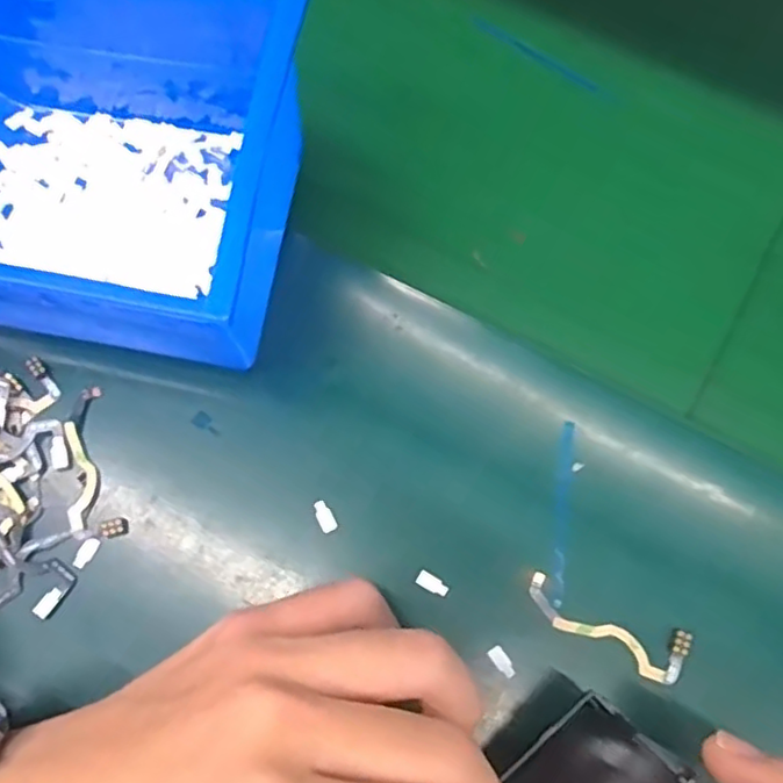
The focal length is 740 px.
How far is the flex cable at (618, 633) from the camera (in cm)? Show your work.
Opposite edges: (528, 592), (687, 658)
Actual size ≈ 5.6 cm
Size in pixels = √((687 - 528)² + (658 - 592)²) = 172 px
Depth = focal length · actual size / size in pixels = 740 · 5.6 / 172 = 24.1 cm
